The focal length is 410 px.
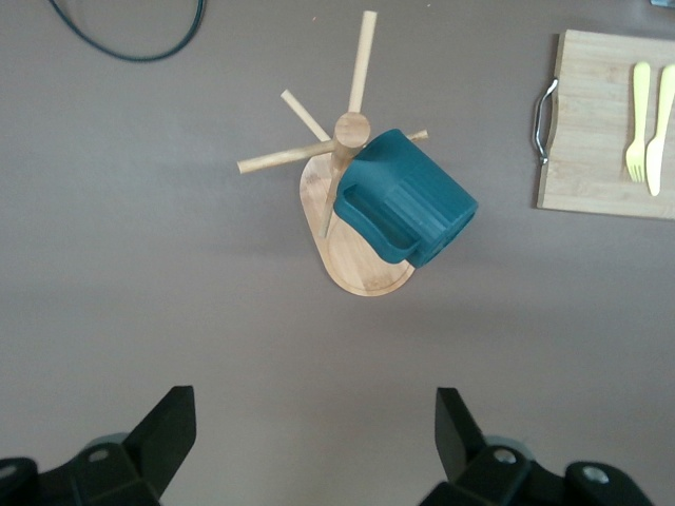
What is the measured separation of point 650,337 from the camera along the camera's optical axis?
0.617 m

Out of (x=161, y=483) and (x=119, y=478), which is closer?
(x=119, y=478)

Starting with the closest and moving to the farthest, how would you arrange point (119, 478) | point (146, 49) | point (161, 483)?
1. point (119, 478)
2. point (161, 483)
3. point (146, 49)

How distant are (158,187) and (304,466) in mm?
458

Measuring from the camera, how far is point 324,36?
0.544 meters

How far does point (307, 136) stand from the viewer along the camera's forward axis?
558mm

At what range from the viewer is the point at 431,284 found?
590 millimetres

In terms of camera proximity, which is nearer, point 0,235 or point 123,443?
point 123,443

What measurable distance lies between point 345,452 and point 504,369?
270 mm

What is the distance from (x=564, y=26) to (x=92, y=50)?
0.635m

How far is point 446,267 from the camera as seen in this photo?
588 millimetres

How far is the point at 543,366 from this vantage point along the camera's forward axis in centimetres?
61.4

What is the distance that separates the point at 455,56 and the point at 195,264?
1.501 ft

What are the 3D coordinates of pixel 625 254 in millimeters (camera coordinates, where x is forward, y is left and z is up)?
(600, -422, 4)

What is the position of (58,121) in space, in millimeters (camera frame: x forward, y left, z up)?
(538, 375, 180)

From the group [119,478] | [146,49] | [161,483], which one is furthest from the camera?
[146,49]

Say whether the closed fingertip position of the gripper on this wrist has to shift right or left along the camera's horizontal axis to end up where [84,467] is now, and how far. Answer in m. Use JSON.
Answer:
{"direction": "left", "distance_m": 0.054}

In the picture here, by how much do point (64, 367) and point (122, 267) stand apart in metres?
0.169

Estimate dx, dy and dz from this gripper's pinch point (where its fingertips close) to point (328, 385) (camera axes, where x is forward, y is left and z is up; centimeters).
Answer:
(43.5, 0.8, -12.5)

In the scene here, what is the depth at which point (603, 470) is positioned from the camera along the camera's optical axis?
9.6 centimetres

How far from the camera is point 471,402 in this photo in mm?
614

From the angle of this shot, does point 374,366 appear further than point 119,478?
Yes

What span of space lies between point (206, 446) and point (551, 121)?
681mm

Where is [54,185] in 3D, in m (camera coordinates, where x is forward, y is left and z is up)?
(0.546, 0.386, 0.098)

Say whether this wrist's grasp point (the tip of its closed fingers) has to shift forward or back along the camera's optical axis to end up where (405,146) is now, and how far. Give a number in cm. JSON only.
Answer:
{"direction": "forward", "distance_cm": 17.1}

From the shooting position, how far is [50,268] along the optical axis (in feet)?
1.830

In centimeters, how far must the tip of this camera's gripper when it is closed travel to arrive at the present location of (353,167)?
21.7
